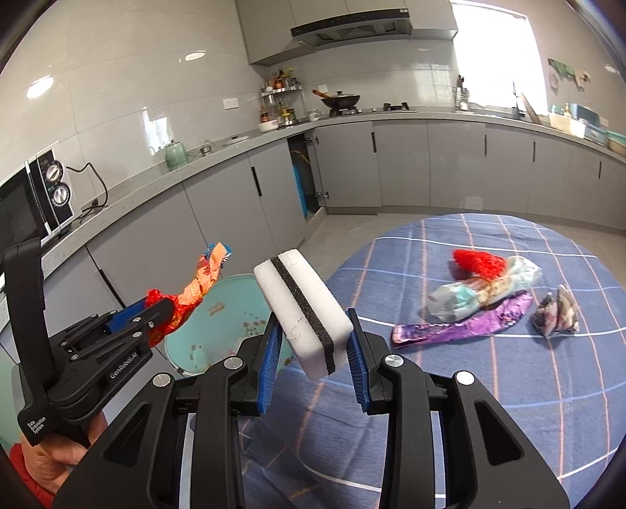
### Check whether the distance from the camera to the spot at pixel (510, 182) exceeds 2000 millimeters.
No.

### Tell me how far into the scene the spot at pixel (154, 236) sits, measured from the camera. Measure in millimeters. Just the number.
632

### What's the depth of the spot at pixel (439, 254) in this frame in millimeters? Just the number.
350

### Tell me how far it is between the spot at pixel (419, 428) and the spot at pixel (154, 236). Measure in millimeters. Just the number.
781

### distance from camera to the spot at pixel (419, 428) in millimeters? Just the number.
44

### Check whether the distance from the camera to the spot at pixel (378, 376) exceeds 120 millimeters.
No.

### From where this photo was taken, how far away is the spot at pixel (277, 63) in millimeters? Just the number.
1786

### What is the depth value of the spot at pixel (119, 244) in millimeters? Just the number.
521

